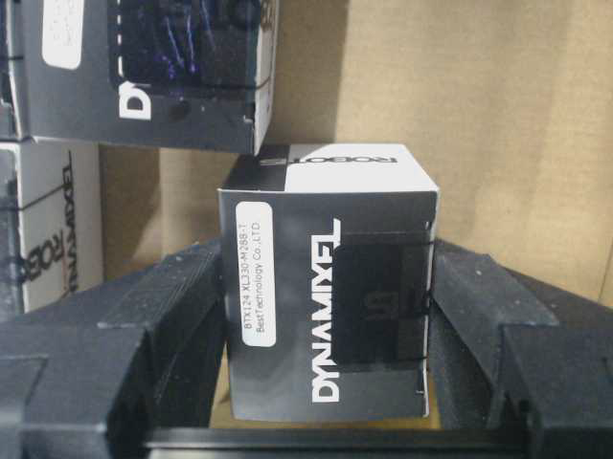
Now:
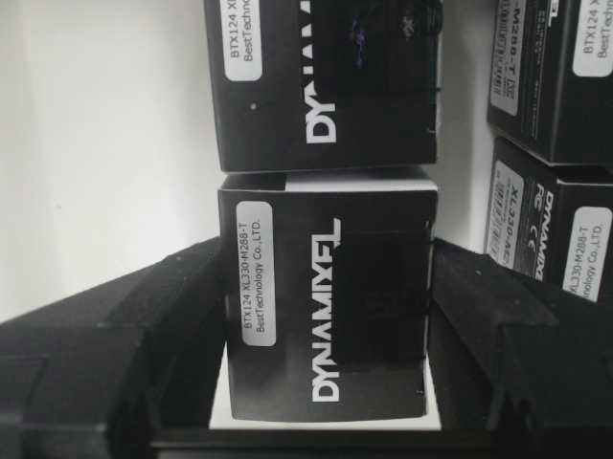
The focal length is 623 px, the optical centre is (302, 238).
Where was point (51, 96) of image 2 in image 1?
out of view
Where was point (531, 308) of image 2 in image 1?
on the gripper
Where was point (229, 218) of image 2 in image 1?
moved
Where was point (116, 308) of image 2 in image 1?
on the gripper
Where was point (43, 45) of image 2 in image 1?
out of view
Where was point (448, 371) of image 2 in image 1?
on the gripper
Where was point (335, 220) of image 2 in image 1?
moved
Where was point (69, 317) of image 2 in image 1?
on the gripper
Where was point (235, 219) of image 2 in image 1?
moved
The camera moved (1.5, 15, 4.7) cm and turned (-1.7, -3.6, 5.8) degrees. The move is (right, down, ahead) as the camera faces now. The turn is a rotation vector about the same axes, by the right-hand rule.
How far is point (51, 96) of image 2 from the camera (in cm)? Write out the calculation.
In image 1: out of view, so can't triangulate
Estimated depth ≈ 18.7 cm
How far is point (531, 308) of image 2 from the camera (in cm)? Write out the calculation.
In image 1: it moves with the camera, so can't triangulate
Estimated depth ≈ 9.8 cm
